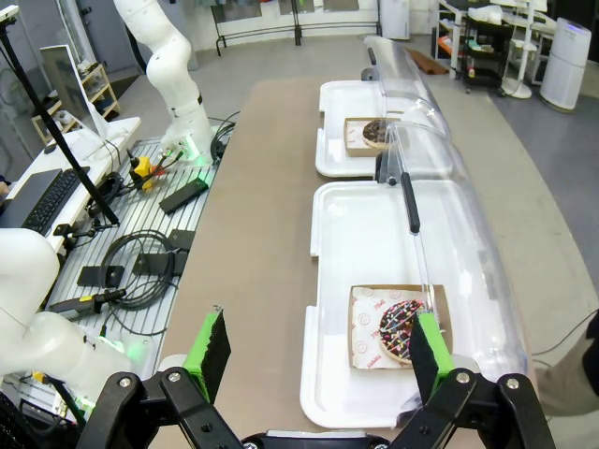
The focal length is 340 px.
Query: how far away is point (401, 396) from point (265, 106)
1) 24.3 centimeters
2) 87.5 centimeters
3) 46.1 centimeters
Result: 2) 87.5 centimeters
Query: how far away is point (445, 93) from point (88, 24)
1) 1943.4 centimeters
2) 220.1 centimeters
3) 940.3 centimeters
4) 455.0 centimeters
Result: 4) 455.0 centimeters
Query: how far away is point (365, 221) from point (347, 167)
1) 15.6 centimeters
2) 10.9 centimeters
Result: 1) 15.6 centimeters
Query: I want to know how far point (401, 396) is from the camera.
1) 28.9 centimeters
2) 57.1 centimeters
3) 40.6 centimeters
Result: 3) 40.6 centimeters
